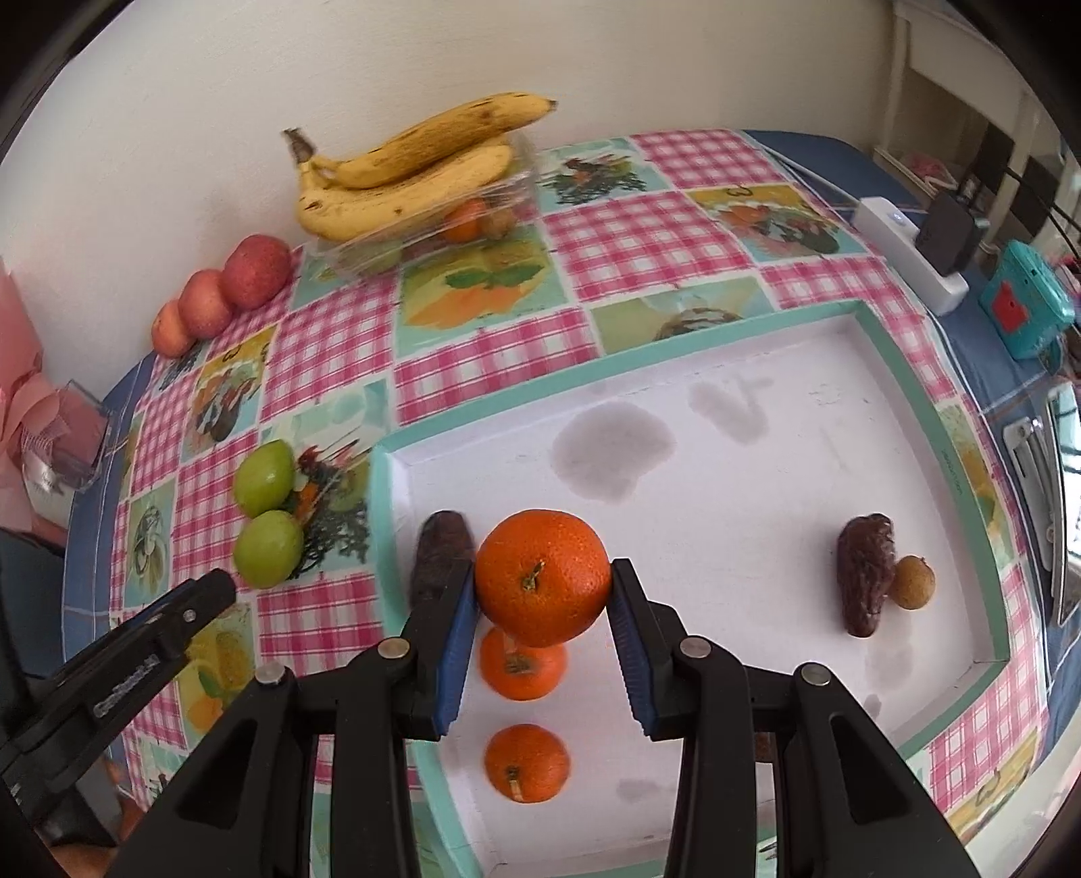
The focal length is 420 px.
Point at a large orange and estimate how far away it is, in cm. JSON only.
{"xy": [542, 565], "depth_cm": 10.0}
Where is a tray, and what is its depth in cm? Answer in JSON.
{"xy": [718, 455], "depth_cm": 19.0}
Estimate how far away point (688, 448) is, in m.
0.19
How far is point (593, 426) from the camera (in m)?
0.21
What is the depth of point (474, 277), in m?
0.27
